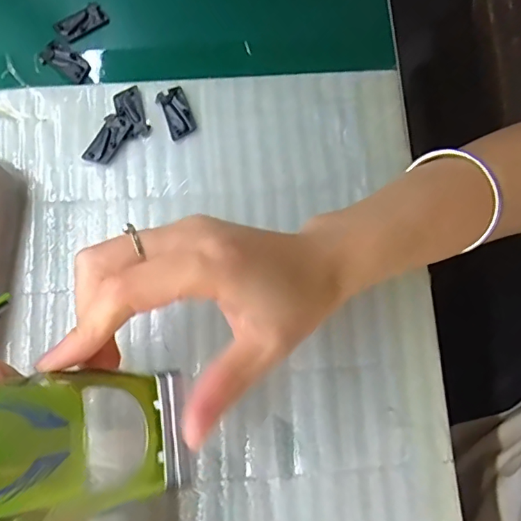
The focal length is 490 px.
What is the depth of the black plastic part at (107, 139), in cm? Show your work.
Edges: (124, 116), (94, 163)
Actual size: about 3.4 cm
Size in the image = sqrt((124 - 94)^2 + (163 - 116)^2) = 56 px
Distance = focal length * actual size / size in the image = 490 * 3.4 / 56 = 29.8 cm
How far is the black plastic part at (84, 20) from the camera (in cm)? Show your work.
Edges: (59, 36), (103, 11)
Actual size: about 3.4 cm
Size in the image = sqrt((103 - 59)^2 + (36 - 11)^2) = 51 px
Distance = focal length * actual size / size in the image = 490 * 3.4 / 51 = 32.7 cm
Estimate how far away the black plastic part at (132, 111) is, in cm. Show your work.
Edges: (123, 90), (137, 137)
Actual size: about 3.1 cm
Size in the image = sqrt((137 - 123)^2 + (137 - 90)^2) = 49 px
Distance = focal length * actual size / size in the image = 490 * 3.1 / 49 = 31.0 cm
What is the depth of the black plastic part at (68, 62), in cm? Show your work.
Edges: (45, 47), (88, 75)
Actual size: about 3.4 cm
Size in the image = sqrt((88 - 45)^2 + (75 - 47)^2) = 51 px
Distance = focal length * actual size / size in the image = 490 * 3.4 / 51 = 32.7 cm
